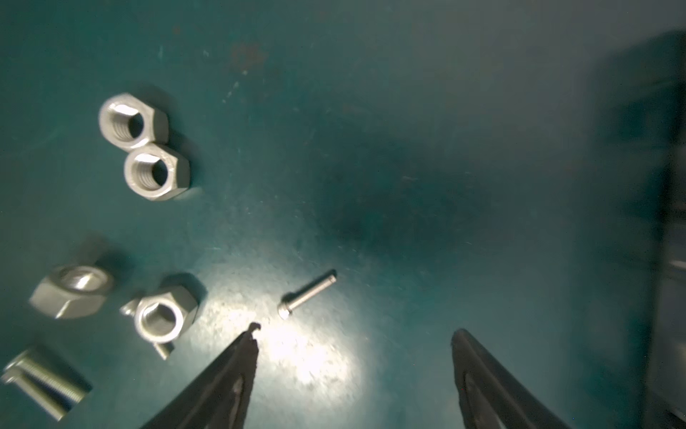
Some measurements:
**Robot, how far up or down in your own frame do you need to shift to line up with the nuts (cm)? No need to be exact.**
up 5

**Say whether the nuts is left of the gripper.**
yes

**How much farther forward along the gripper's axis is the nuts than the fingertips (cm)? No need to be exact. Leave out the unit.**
6

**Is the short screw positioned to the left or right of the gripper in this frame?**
left

